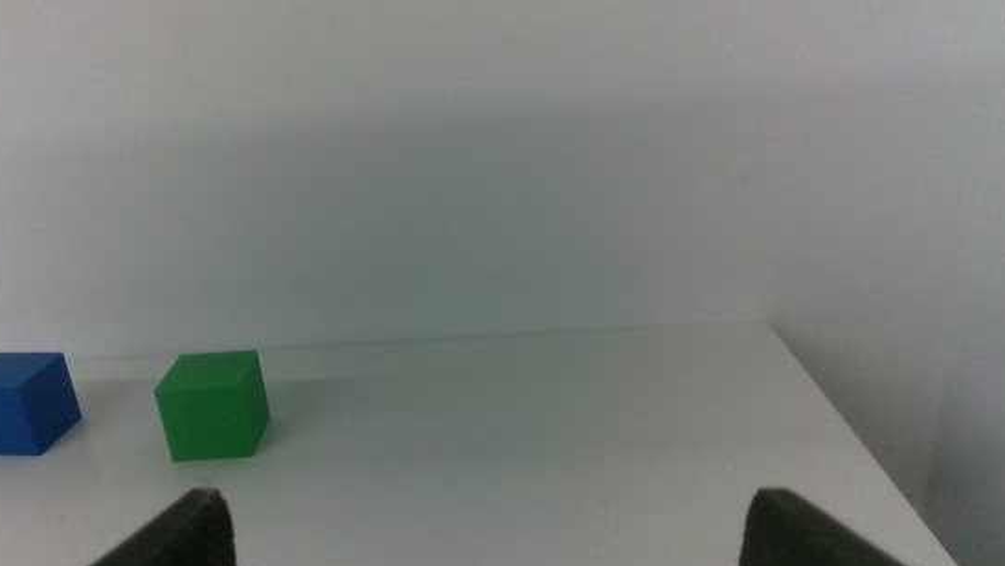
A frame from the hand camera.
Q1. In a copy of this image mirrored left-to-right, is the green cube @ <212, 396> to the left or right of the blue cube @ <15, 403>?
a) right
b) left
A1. b

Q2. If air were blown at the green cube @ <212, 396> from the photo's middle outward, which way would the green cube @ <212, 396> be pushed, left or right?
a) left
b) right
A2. a

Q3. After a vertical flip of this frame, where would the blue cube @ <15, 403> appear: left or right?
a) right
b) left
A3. b

